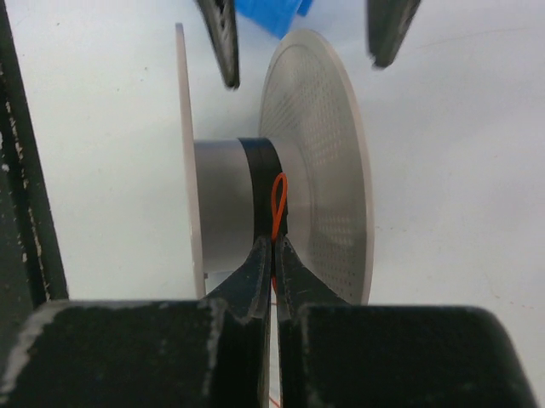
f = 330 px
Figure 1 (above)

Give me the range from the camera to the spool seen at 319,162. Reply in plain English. It's about 163 mm away.
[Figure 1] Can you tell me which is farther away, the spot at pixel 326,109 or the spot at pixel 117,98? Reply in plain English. Looks like the spot at pixel 117,98.
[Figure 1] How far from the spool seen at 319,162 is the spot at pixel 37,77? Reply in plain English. About 282 mm, straight-line.
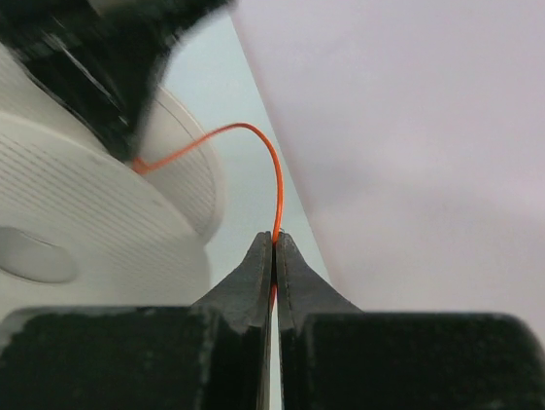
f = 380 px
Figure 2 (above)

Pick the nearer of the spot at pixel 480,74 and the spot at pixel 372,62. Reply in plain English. the spot at pixel 480,74
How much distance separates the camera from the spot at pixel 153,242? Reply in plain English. It's about 181 mm away.
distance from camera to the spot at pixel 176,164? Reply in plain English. It's about 235 mm away.
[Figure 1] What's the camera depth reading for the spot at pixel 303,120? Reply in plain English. Somewhere near 179 mm.
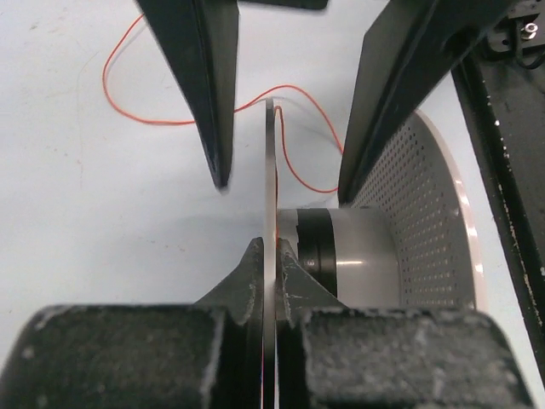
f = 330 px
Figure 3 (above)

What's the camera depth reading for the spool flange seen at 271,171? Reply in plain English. Around 124 mm.
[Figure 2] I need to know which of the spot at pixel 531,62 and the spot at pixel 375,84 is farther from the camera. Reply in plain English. The spot at pixel 375,84.
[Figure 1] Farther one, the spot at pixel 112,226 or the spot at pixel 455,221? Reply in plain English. The spot at pixel 455,221 is the farther one.
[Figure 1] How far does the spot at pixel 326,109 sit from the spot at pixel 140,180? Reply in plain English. Roughly 204 mm.
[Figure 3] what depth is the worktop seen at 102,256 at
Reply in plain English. Close to 329 mm.
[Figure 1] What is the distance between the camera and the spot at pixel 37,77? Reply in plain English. Approximately 292 mm.
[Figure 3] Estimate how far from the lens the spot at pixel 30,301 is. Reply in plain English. Its depth is about 328 mm.
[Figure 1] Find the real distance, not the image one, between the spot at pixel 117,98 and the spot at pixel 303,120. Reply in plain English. Estimated: 210 mm.
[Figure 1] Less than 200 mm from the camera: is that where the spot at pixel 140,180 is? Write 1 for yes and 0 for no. 0
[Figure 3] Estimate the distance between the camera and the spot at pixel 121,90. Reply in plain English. 376 mm.
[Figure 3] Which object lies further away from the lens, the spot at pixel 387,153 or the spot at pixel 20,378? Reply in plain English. It's the spot at pixel 387,153.
